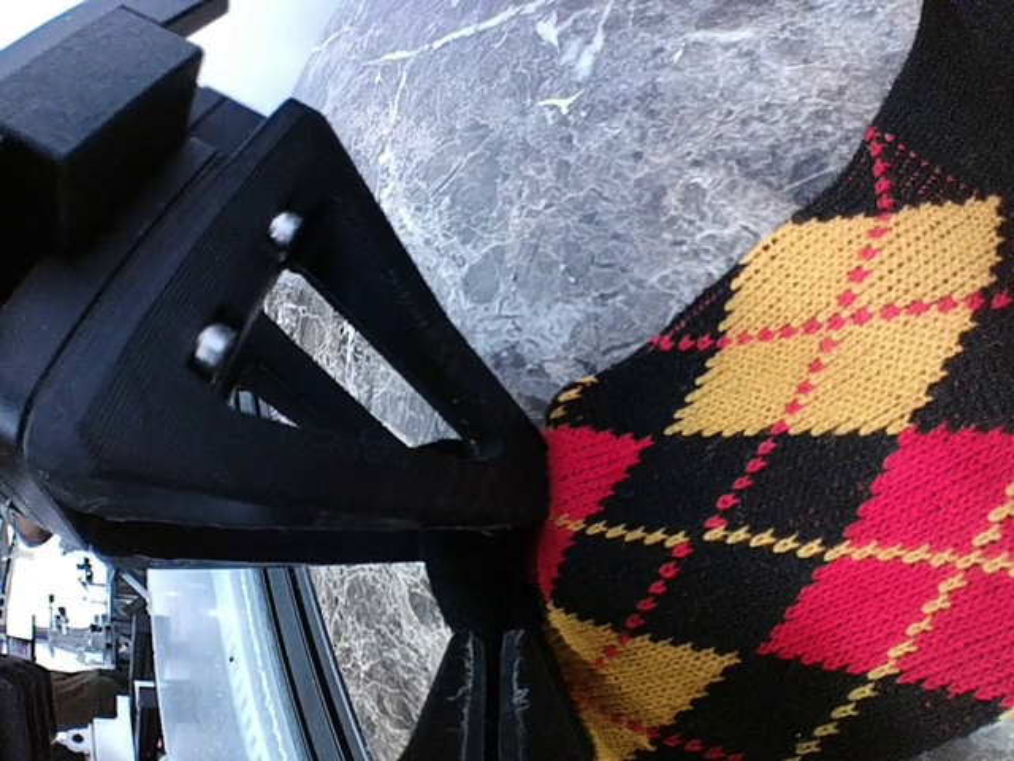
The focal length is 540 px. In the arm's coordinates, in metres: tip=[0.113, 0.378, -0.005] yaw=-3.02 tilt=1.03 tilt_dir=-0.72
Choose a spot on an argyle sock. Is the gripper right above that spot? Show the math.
Argyle sock: at (777, 569)
Going straight down, the gripper lands at: (494, 656)
Gap right in the image ≈ 0.053 m
Gap up in the image ≈ 0.019 m
Image right, in the arm's axes = (cos(yaw), sin(yaw)) = (cos(-3.02), sin(-3.02)) = (-0.993, -0.121)
Image up, in the arm's axes = (-sin(yaw), cos(yaw)) = (0.121, -0.993)
Move = gap right * image right + gap up * image up = 0.053 * (-0.993, -0.121) + 0.019 * (0.121, -0.993) = (-0.050, -0.025) m
New position = tip + move = (0.113, 0.378) + (-0.050, -0.025) = (0.063, 0.353) m
Length of the move = sqrt((-0.050)^2 + (-0.025)^2) = 0.056 m
Lined up (within 0.02 m)? 0.056 >= 0.02, so no
